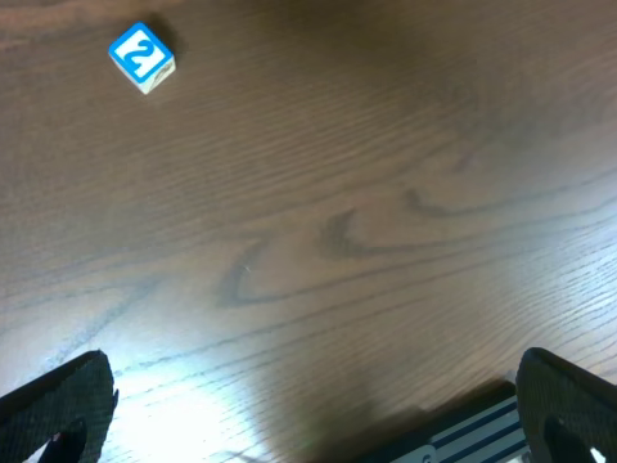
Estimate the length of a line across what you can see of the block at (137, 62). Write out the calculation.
Actual size ≈ 3.2 cm
Edges: (125, 75), (159, 40)
Size in the image = √((159 − 125)² + (75 − 40)²) = 49 px
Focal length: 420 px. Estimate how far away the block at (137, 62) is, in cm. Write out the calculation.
Depth = focal length × actual size ÷ size in the image = 420 × 3.2 ÷ 49 = 27.4 cm
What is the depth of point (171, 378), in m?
0.319
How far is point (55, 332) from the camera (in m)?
0.296
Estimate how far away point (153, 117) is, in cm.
30.1
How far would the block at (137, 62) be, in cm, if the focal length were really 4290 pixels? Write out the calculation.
Depth = focal length × actual size ÷ size in the image = 4290 × 3.2 ÷ 49 = 280.2 cm
